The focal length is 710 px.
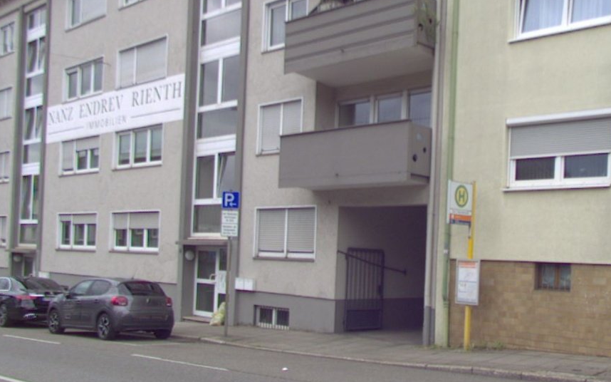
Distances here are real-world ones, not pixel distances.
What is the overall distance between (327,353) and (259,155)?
22.6 feet

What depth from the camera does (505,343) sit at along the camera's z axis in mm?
13483

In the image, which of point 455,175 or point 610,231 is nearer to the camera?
point 610,231

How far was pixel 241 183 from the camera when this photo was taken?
65.9ft

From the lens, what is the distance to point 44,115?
2969 cm

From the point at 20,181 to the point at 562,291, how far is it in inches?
991

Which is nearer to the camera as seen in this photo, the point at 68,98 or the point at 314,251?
the point at 314,251

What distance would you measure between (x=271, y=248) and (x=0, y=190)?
1844 cm

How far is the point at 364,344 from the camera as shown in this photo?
619 inches

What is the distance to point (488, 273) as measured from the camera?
550 inches

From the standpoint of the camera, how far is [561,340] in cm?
1266

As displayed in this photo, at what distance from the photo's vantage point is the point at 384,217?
60.5 feet

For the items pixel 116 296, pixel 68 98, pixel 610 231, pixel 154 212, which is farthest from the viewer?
pixel 68 98

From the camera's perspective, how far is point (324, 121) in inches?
724

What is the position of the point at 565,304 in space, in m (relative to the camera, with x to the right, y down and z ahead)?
(4.83, 2.04, 12.71)

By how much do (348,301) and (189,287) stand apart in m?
6.45

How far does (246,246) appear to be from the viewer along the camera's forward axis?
1976 cm

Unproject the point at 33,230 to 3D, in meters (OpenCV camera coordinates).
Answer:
(-11.55, 1.69, 31.48)

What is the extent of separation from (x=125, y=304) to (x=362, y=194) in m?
6.03

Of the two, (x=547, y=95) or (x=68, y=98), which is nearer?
(x=547, y=95)

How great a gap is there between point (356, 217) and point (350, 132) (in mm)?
2697

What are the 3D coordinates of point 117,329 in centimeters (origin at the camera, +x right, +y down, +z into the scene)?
(-428, 309, 1648)

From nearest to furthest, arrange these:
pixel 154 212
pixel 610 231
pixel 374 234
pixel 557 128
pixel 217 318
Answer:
pixel 610 231 < pixel 557 128 < pixel 374 234 < pixel 217 318 < pixel 154 212
